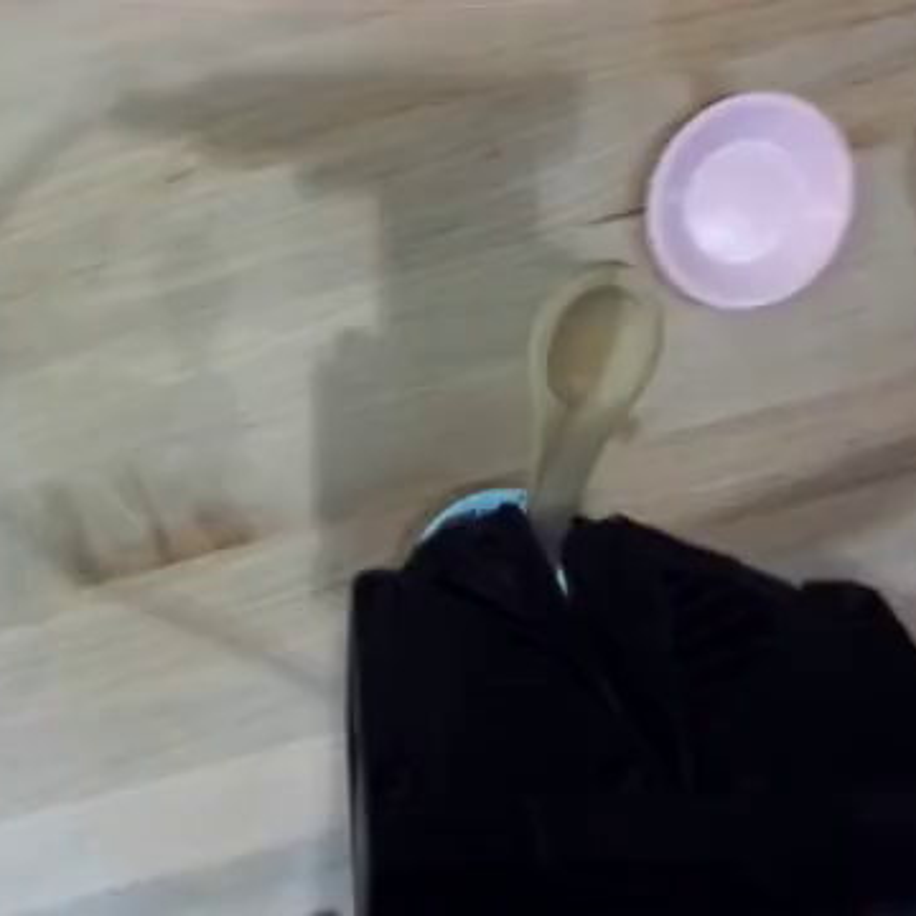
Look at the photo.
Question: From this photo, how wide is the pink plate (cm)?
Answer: Somewhere near 8.1 centimetres.

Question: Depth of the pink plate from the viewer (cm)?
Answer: I'd say 36.0 centimetres.

